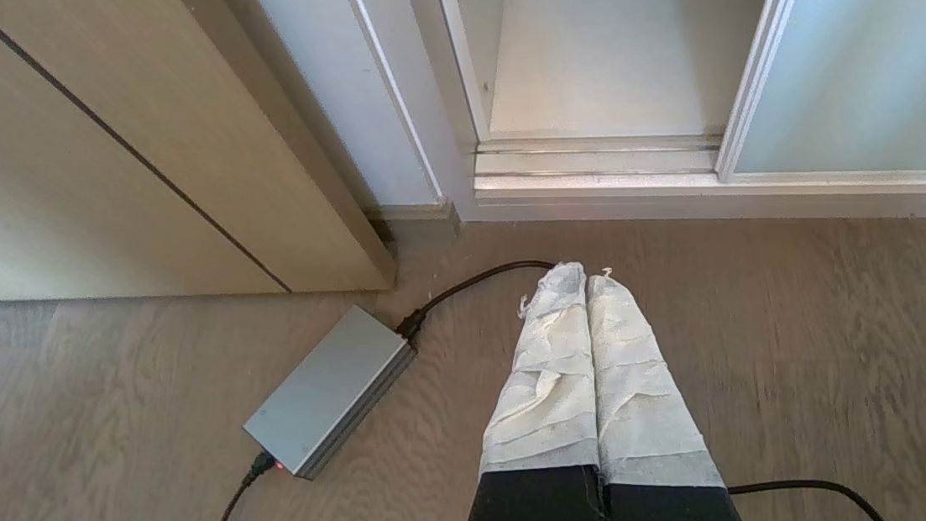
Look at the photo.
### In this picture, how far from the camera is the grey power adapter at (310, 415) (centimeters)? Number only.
67.7

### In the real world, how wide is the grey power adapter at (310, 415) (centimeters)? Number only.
10.7

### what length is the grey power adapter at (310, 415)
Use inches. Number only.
8.1

